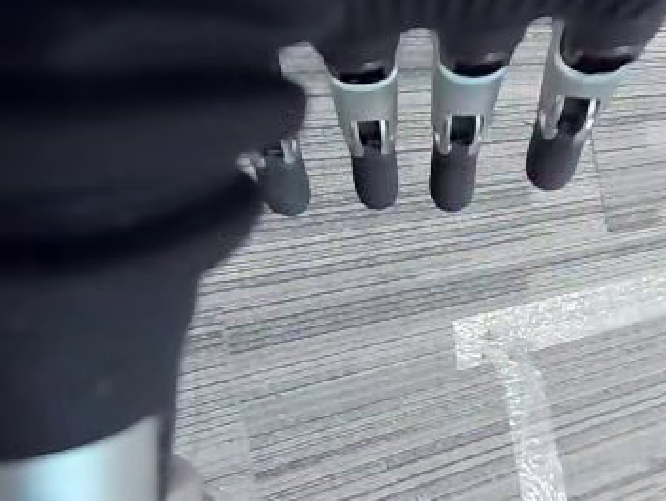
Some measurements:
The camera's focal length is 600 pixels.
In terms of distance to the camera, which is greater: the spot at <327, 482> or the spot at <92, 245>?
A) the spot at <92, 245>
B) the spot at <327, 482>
B)
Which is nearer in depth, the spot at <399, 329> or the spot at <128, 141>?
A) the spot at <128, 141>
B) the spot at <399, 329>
A)
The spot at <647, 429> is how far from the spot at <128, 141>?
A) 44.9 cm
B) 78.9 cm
B)
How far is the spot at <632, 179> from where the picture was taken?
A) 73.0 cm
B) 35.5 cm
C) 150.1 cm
A)
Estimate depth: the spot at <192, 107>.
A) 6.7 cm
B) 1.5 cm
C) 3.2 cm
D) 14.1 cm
A)
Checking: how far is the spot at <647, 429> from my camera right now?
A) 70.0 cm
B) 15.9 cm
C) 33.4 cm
A)
